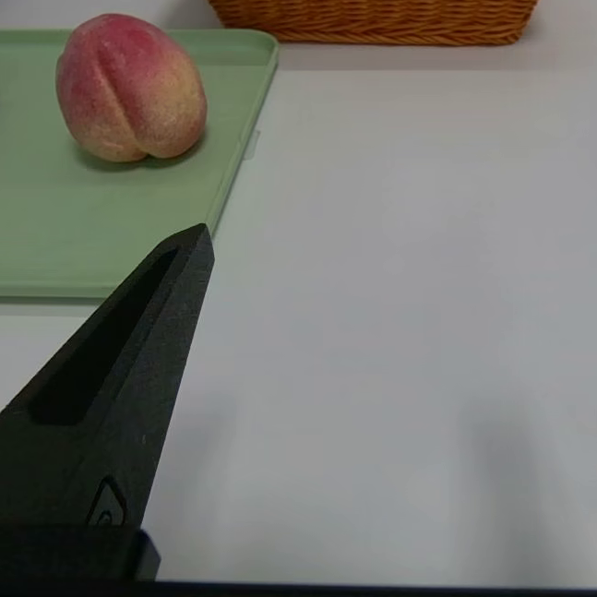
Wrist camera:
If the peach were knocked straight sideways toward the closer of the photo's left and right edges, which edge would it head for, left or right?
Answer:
left
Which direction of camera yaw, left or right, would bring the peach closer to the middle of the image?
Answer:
left
